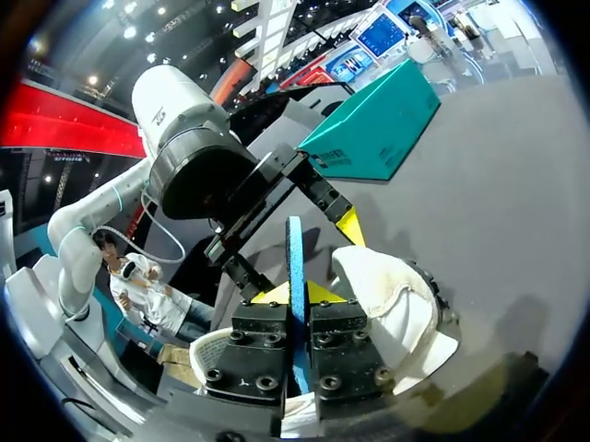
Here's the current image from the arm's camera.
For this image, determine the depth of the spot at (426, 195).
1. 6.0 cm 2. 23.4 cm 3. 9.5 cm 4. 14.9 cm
2
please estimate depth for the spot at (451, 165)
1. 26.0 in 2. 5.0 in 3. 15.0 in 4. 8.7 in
4
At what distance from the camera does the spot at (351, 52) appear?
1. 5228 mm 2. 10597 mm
1
